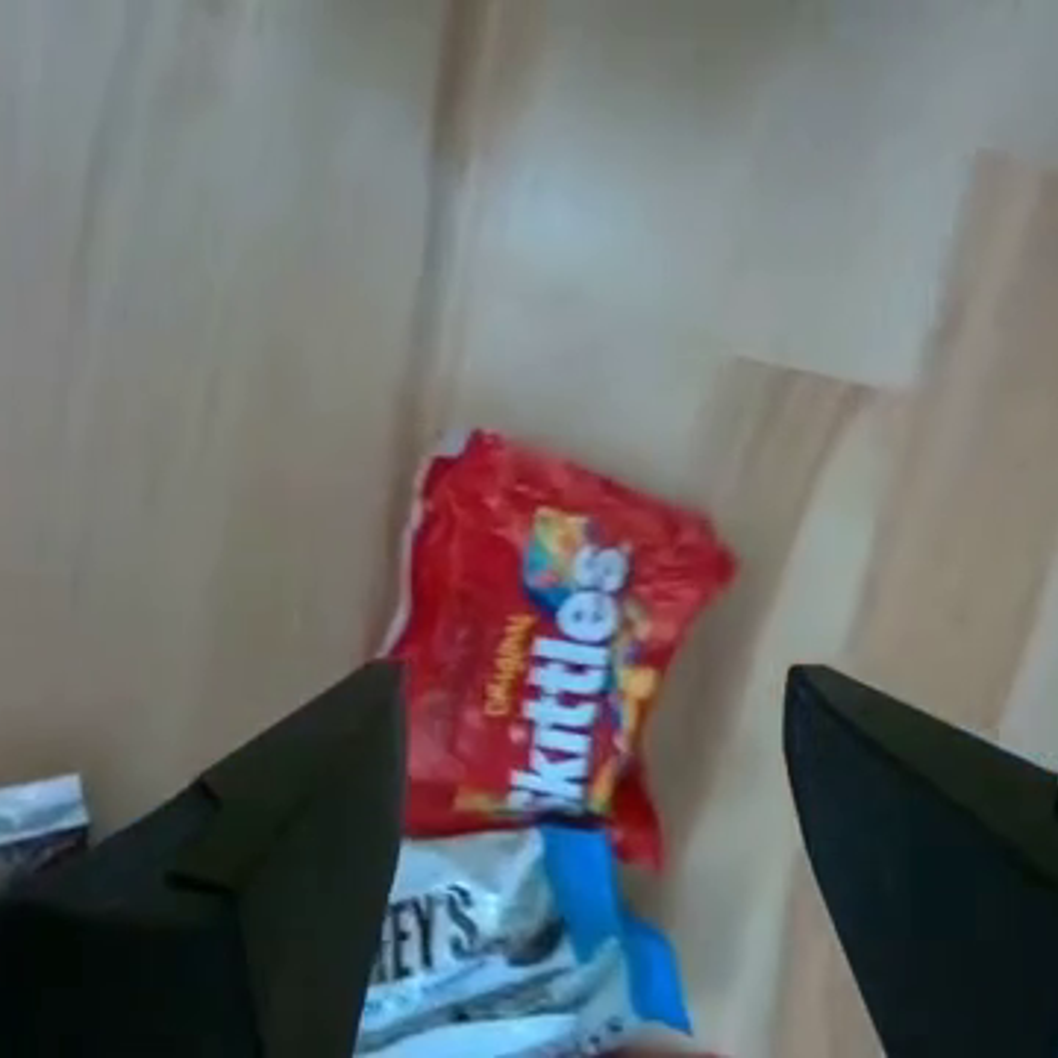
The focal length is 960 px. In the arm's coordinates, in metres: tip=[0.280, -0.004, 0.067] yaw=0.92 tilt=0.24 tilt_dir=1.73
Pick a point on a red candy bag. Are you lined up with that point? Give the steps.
Red candy bag: at (568, 571)
Where the gripper would land: (513, 583)
Gap right in the picture ~ 0.010 m
Gap up in the picture ~ 0.002 m
Picture right, in the arm's axes = (cos(yaw), sin(yaw)) = (cos(0.92), sin(0.92)) = (0.606, 0.796)
Picture up, in the arm's axes = (-sin(yaw), cos(yaw)) = (-0.796, 0.606)
Move = gap right * picture right + gap up * picture up = 0.010 * (0.606, 0.796) + 0.002 * (-0.796, 0.606) = (0.004, 0.009) m
New position = tip + move = (0.280, -0.004) + (0.004, 0.009) = (0.284, 0.005) m
Length of the move = sqrt(0.004**2 + 0.009**2) = 0.010 m
Lined up (within 0.02 m)? 0.010 < 0.02, so yes
